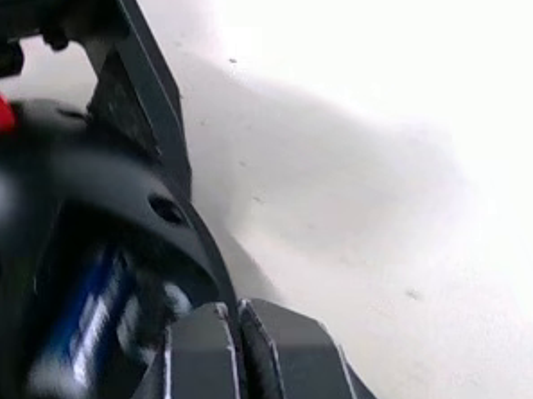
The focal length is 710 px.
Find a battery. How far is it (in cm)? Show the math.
Pixel: (67, 367)
Endpoints: (60, 316), (115, 337)
Size in the image = sqrt((115 - 60)^2 + (337 - 316)^2) = 59 px
Actual size: about 1.2 cm
Distance = focal length * actual size / size in the image = 710 * 1.2 / 59 = 14.4 cm
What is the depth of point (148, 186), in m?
0.161
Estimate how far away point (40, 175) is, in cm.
15.3
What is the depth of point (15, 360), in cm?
13.6
